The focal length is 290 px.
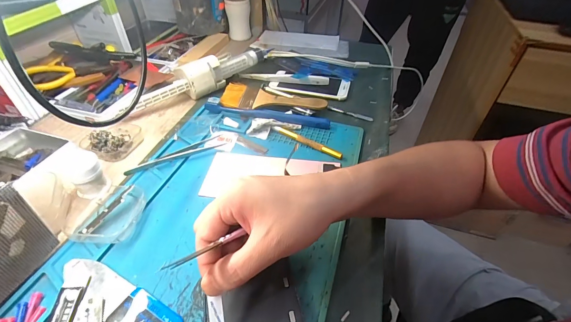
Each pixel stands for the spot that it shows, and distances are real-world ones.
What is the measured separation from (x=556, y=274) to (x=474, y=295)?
0.880 metres

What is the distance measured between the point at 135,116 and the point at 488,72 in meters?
0.849

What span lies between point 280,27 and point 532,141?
566mm

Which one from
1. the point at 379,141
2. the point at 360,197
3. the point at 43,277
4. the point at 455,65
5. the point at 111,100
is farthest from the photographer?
the point at 455,65

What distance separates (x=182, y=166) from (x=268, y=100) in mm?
168

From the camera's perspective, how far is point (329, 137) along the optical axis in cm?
40.6

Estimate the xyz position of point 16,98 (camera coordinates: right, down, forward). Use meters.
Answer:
(-0.359, -0.083, 0.391)

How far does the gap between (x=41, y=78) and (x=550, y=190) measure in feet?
2.199

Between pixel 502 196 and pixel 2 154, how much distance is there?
60.3cm

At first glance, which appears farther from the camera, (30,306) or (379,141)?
(379,141)

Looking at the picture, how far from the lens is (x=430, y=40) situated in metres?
1.313

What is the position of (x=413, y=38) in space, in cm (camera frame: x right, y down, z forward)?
(56.8, -54.1, 129.7)

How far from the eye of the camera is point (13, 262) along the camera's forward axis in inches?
9.39

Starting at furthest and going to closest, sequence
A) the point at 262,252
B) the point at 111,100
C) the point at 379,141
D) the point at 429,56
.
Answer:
1. the point at 429,56
2. the point at 111,100
3. the point at 379,141
4. the point at 262,252

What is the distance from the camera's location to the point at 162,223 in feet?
0.985

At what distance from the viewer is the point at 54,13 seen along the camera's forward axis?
1.368 ft

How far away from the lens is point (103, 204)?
1.012 ft

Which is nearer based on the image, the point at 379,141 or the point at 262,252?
the point at 262,252

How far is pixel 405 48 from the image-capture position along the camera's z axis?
142.4 cm

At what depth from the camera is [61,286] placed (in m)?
0.244

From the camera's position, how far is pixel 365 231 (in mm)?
294

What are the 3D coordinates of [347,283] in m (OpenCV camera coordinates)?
(0.055, 0.109, 0.260)

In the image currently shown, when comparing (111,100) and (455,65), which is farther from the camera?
(455,65)
